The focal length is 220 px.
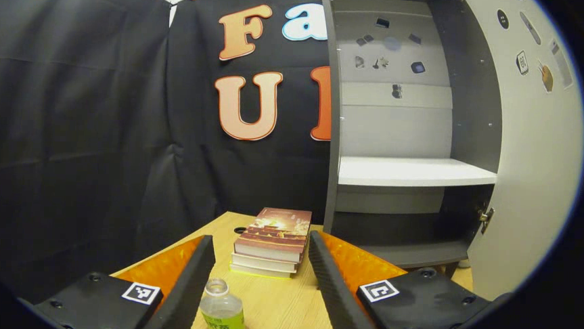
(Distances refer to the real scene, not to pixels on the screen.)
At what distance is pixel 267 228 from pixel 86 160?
2.279 ft

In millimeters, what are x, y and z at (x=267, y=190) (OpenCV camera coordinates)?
(-103, 130, 931)

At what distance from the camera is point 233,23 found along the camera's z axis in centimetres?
77.9

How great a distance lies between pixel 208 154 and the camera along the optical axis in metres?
0.990

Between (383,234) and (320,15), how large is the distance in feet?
2.993

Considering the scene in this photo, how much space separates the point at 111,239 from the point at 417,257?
103.4cm

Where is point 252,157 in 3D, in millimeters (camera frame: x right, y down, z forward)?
(-167, -33, 912)

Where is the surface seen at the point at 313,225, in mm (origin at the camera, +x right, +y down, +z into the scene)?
(89, 270, 809)

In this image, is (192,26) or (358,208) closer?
(358,208)

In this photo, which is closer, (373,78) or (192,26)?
(373,78)

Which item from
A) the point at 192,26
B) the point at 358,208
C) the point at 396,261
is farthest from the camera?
the point at 192,26

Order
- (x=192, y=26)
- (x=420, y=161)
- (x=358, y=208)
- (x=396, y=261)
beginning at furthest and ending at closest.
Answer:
1. (x=192, y=26)
2. (x=358, y=208)
3. (x=420, y=161)
4. (x=396, y=261)

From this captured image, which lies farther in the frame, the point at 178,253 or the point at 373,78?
the point at 373,78

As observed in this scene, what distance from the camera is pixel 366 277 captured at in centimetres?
9.2

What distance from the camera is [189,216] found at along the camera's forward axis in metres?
1.013

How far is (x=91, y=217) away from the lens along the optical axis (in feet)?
1.756

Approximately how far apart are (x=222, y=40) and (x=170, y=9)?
1.494 feet

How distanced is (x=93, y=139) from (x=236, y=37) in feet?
2.592

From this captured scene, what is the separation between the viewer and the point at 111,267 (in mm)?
587

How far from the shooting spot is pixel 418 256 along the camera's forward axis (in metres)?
0.373

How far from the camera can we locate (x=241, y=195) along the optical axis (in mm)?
993

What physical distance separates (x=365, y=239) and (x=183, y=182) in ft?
2.827

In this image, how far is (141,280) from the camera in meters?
0.072
